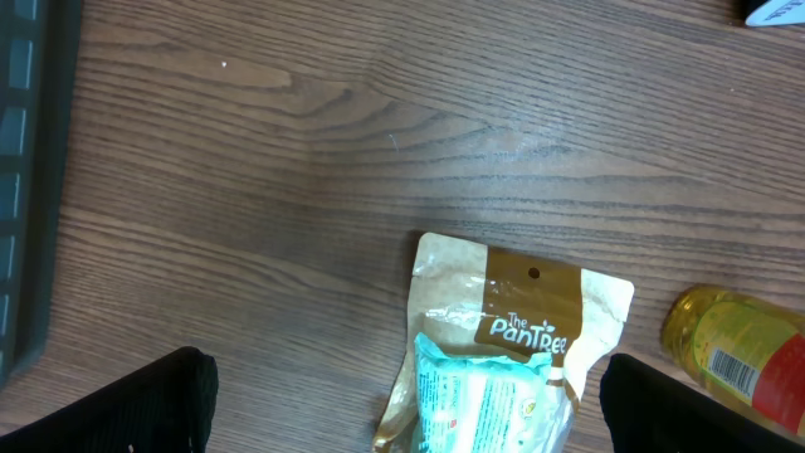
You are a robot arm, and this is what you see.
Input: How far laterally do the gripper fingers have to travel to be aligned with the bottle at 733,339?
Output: right 7.5 in
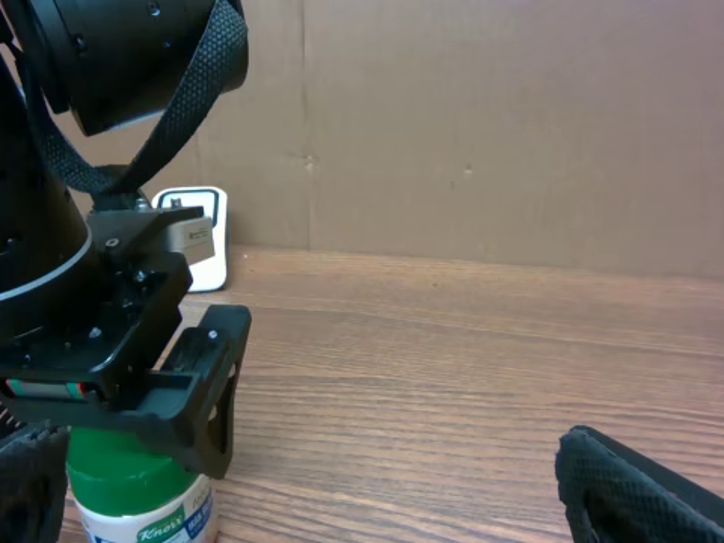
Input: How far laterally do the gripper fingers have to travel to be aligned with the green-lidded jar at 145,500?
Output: left 3.1 in
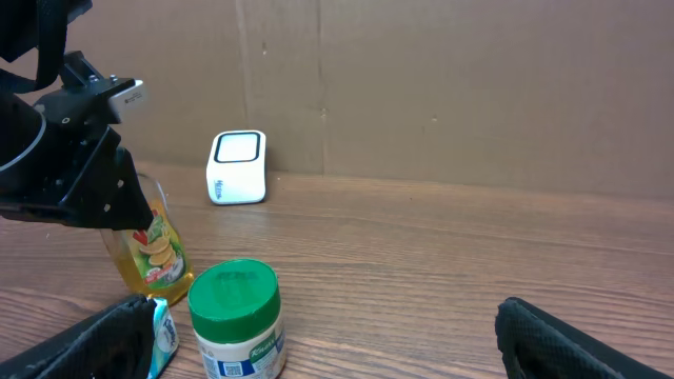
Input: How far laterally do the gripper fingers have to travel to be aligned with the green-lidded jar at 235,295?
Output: left 2.8 in
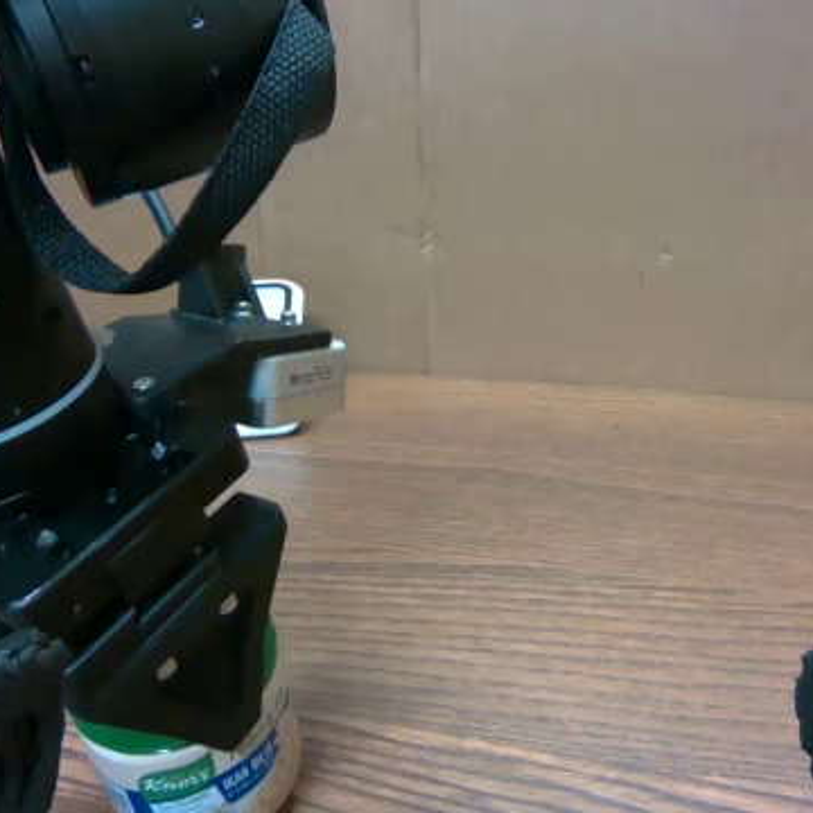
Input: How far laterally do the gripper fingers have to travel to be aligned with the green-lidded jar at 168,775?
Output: left 3.4 in
